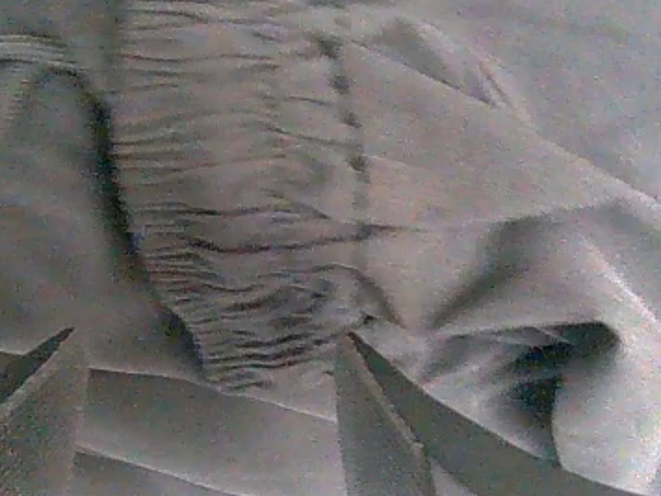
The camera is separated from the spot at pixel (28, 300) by 14.9 centimetres.
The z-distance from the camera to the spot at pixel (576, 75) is 15.3 centimetres.
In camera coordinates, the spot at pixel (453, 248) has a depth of 15.3 centimetres.
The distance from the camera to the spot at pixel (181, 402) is 18.0 centimetres.
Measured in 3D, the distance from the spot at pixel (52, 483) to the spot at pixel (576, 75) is 12.6 centimetres.
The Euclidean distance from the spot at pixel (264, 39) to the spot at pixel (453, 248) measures 5.6 centimetres.
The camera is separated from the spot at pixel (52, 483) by 11.8 centimetres.
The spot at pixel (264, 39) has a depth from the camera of 13.4 centimetres.
